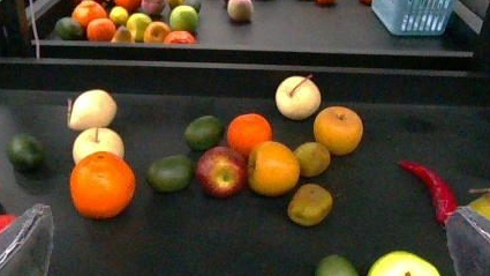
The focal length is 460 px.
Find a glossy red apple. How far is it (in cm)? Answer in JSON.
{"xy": [220, 166], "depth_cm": 73.1}
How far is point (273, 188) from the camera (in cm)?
73.3
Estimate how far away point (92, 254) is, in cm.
65.0
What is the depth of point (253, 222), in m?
0.703
